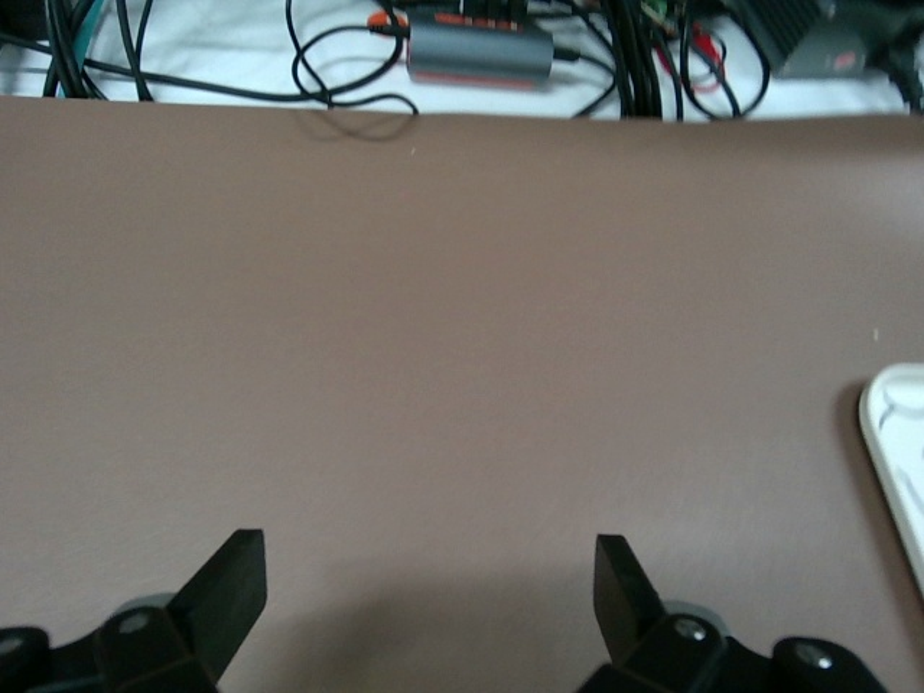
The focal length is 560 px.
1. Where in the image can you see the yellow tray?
no yellow tray in this image
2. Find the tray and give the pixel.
column 895, row 462
